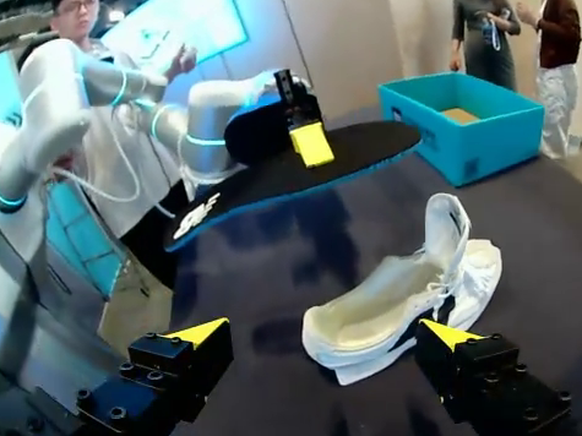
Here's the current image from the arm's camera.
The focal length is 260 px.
the surface at (342, 85)–the surface at (237, 319) distance:
176.6 centimeters
the surface at (245, 305)–the surface at (413, 246) distance:
30.3 centimeters
the surface at (161, 360)–the surface at (248, 56) distance:
192.4 centimeters
farther of the surface at (413, 246) and the surface at (464, 78):
The surface at (464, 78)
estimated depth of the surface at (161, 360):
6.6 centimeters
the surface at (342, 85) range from camera:
168.1 centimeters
more remote of the surface at (245, 305) and the surface at (248, 56):
The surface at (248, 56)
